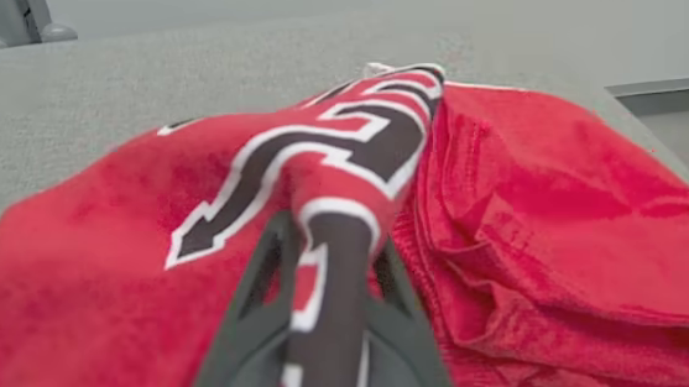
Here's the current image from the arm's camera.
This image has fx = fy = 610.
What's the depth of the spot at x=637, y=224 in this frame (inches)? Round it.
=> I'd estimate 10 in.
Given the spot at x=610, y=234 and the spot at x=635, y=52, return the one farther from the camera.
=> Probably the spot at x=635, y=52.
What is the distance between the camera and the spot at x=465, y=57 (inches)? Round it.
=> Around 15 in.
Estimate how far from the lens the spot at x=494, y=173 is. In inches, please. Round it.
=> I'd say 9 in.
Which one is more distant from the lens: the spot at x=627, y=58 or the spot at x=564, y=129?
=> The spot at x=627, y=58 is farther.
